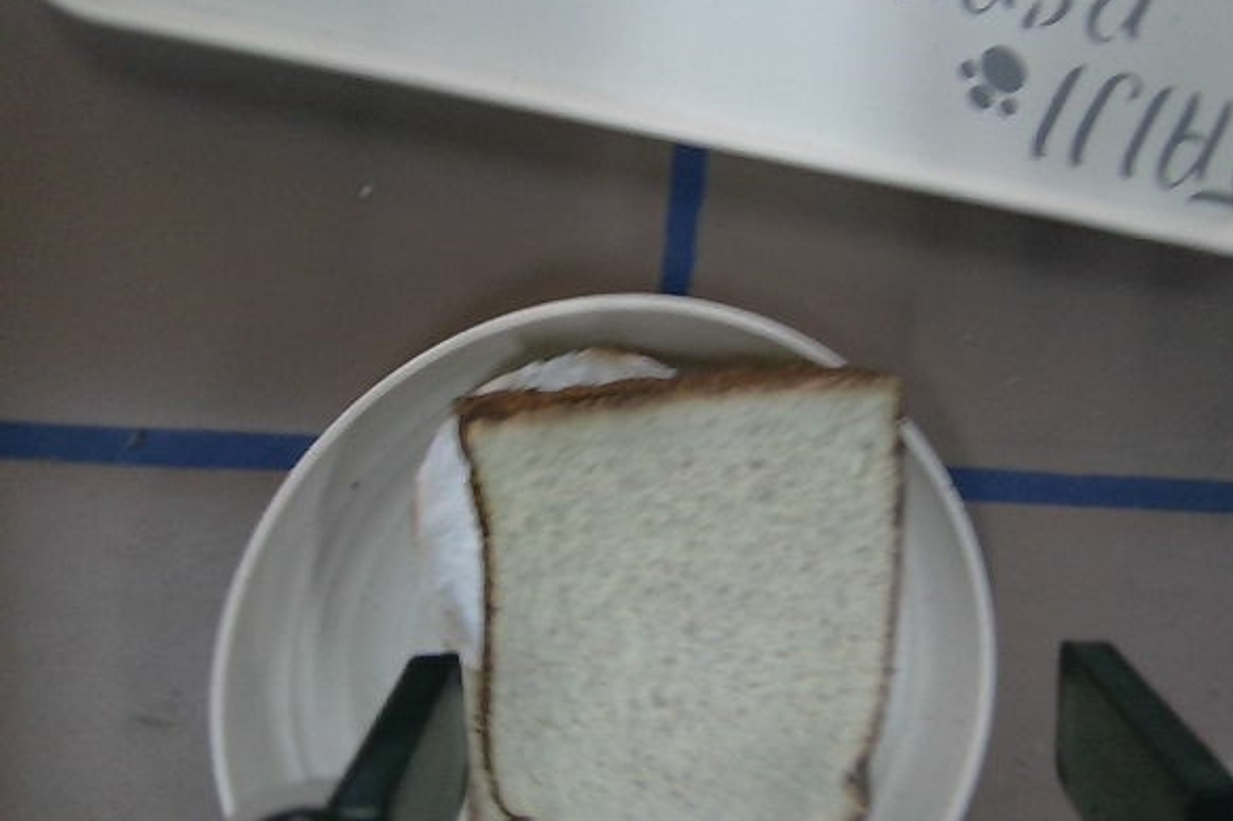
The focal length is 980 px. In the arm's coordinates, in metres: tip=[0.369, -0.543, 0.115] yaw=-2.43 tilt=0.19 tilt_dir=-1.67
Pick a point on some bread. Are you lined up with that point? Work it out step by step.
Bread: pixel (692, 530)
Spot straight below the gripper: (693, 576)
Error right in the picture ~ 0.000 m
Error up in the picture ~ 0.012 m
Picture right, in the arm's axes = (cos(yaw), sin(yaw)) = (cos(-2.43), sin(-2.43)) = (-0.757, -0.653)
Picture up, in the arm's axes = (-sin(yaw), cos(yaw)) = (0.653, -0.757)
Move = error right * picture right + error up * picture up = 0.000 * (-0.757, -0.653) + 0.012 * (0.653, -0.757) = (0.008, -0.009) m
Target = tip + move = (0.369, -0.543) + (0.008, -0.009) = (0.377, -0.552) m
Length of the move = sqrt(0.008**2 + (-0.009)**2) = 0.012 m
Lined up (within 0.02 m)? 0.012 < 0.02, so yes
